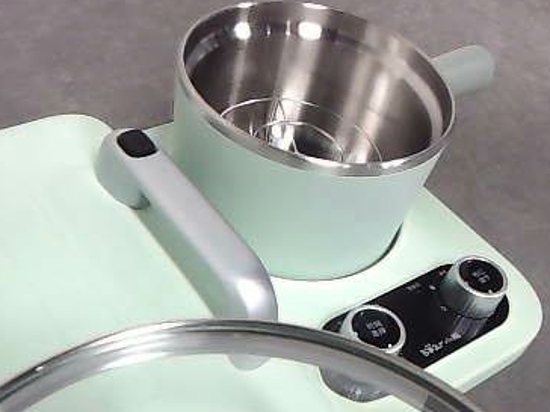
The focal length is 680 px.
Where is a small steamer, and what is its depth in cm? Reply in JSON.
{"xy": [315, 88], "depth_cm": 44.8}
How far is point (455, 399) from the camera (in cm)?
17.5
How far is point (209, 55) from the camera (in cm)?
40.2
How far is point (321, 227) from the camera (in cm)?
36.6
